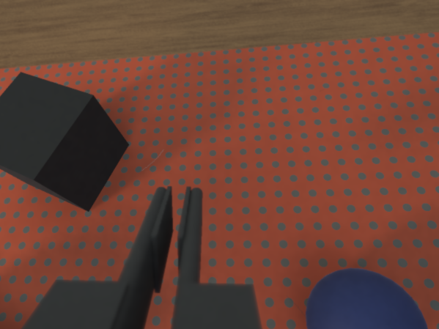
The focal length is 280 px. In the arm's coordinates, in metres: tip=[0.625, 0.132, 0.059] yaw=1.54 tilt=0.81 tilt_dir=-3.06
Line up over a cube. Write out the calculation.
Cube: pixel (51, 139)
Spot straight below the gripper: (199, 239)
Gap right in the image ≈ -0.066 m
Gap up in the image ≈ 0.037 m
Image right, in the arm's axes = (cos(yaw), sin(yaw)) = (cos(1.54), sin(1.54)) = (0.031, 1.000)
Image up, in the arm's axes = (-sin(yaw), cos(yaw)) = (-1.000, 0.031)
Move = gap right × image right + gap up × image up = -0.066 × (0.031, 1.000) + 0.037 × (-1.000, 0.031) = (-0.039, -0.065) m
Goal = tip + move = (0.625, 0.132) + (-0.039, -0.065) = (0.586, 0.067) m
Distance to move = √((-0.039)² + (-0.065)²) = 0.076 m
Lined up already (within 0.02 m)? 0.076 ≥ 0.02, so no
